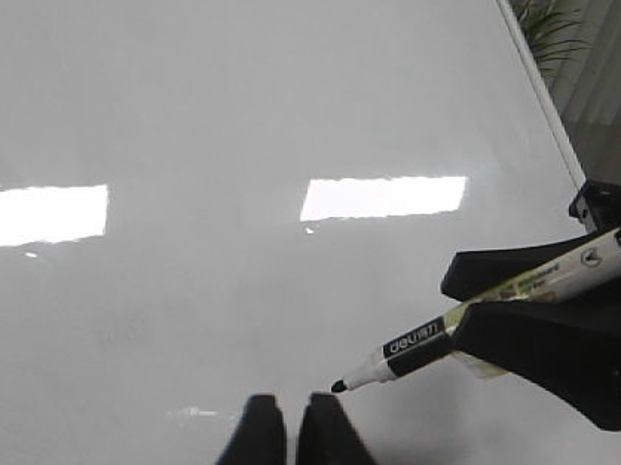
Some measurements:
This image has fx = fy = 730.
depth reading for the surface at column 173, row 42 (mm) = 383
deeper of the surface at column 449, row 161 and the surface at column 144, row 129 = surface at column 449, row 161
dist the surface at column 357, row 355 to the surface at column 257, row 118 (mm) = 140
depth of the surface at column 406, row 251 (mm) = 440
